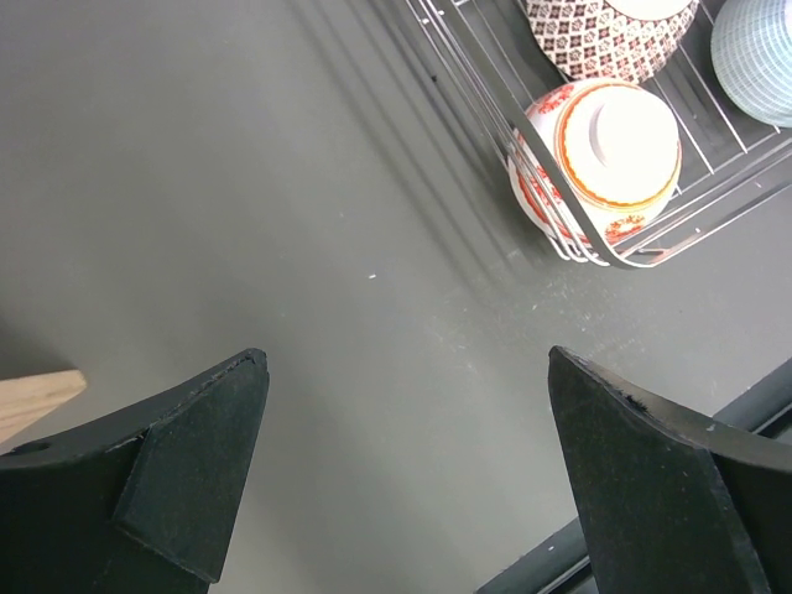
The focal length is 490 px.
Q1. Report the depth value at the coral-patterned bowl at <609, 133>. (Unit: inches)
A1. 10.9 inches

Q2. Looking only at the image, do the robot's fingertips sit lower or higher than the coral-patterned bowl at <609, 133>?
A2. lower

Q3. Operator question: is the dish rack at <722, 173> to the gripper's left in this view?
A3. no

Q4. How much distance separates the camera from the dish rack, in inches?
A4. 14.5 inches

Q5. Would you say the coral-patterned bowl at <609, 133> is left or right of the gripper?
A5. right

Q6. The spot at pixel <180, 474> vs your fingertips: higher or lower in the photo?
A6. lower

